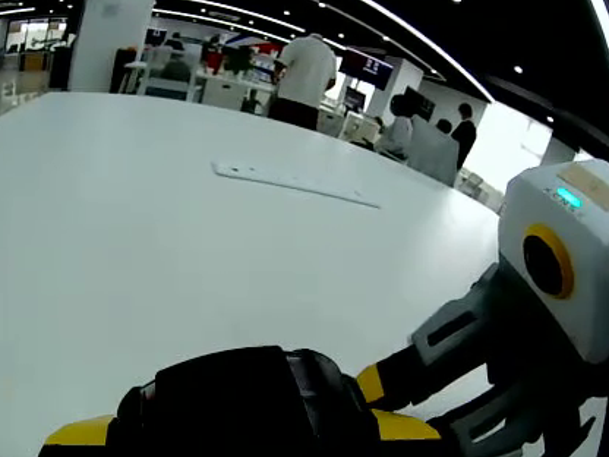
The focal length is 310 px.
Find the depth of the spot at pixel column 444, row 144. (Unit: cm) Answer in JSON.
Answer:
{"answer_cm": 179.2}
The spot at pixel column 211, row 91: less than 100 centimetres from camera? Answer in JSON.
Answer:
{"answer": false}
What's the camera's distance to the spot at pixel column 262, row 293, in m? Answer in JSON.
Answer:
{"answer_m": 0.226}
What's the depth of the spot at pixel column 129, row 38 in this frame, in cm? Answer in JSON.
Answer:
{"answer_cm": 381.8}
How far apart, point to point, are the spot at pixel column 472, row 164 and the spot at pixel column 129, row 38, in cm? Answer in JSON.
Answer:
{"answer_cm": 673.5}
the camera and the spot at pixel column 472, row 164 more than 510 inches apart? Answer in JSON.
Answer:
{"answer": false}
